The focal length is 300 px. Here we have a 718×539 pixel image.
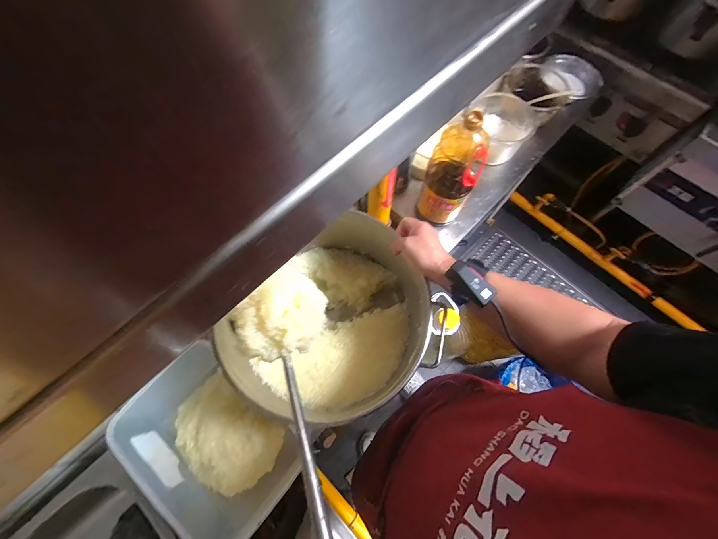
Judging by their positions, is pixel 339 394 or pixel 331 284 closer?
pixel 339 394

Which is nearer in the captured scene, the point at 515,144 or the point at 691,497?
the point at 691,497

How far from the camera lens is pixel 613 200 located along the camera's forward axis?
121.9cm

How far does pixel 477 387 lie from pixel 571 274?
138.7cm

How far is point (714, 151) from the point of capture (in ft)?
2.869

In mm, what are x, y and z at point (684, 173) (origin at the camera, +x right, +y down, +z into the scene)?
(1048, -310, 971)

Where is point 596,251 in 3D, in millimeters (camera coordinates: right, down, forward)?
(1126, -84, 1428)

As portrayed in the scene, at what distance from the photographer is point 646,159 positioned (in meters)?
1.158

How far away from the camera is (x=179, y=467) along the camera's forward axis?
1.805 ft

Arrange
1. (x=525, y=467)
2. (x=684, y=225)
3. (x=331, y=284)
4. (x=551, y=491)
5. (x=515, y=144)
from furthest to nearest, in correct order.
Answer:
(x=684, y=225) → (x=515, y=144) → (x=331, y=284) → (x=525, y=467) → (x=551, y=491)

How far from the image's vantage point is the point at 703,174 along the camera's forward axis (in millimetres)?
934

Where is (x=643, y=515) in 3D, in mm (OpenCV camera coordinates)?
(165, 143, 175)

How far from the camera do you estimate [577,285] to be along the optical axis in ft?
4.956

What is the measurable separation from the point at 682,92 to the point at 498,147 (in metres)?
0.689

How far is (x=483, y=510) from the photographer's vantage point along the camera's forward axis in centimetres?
26.0

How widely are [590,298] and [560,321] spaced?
4.619 ft

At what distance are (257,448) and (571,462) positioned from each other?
515 mm

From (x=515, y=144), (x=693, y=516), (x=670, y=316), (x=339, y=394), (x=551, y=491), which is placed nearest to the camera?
(x=693, y=516)

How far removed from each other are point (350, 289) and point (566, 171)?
1.330 meters

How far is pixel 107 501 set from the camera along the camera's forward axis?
77.1cm

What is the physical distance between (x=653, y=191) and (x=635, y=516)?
1325 mm

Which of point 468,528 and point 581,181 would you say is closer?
point 468,528

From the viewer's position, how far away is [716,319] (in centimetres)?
124.9
